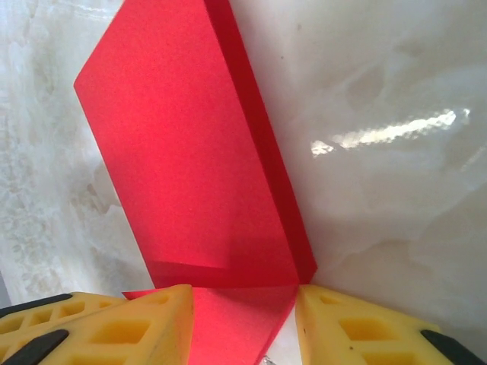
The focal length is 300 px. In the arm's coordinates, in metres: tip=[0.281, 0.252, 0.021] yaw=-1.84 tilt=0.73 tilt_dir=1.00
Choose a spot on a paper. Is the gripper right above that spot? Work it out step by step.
Paper: at (183, 166)
Spot straight below the gripper: (258, 289)
Error right in the picture ≈ -0.033 m
Error up in the picture ≈ 0.038 m
Picture right, in the arm's axes = (cos(yaw), sin(yaw)) = (cos(-1.84), sin(-1.84)) = (-0.266, -0.964)
Picture up, in the arm's axes = (-sin(yaw), cos(yaw)) = (0.964, -0.266)
Move = error right × picture right + error up × picture up = -0.033 × (-0.266, -0.964) + 0.038 × (0.964, -0.266) = (0.045, 0.022) m
New position = tip + move = (0.281, 0.252) + (0.045, 0.022) = (0.326, 0.274) m
Distance to move = √(0.045² + 0.022²) = 0.050 m
Lined up (within 0.02 m)? 0.050 ≥ 0.02, so no
